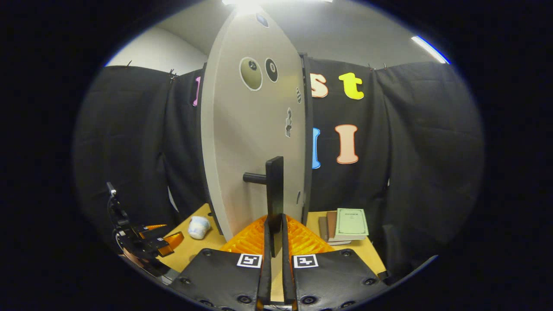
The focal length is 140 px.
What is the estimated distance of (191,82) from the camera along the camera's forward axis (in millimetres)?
397
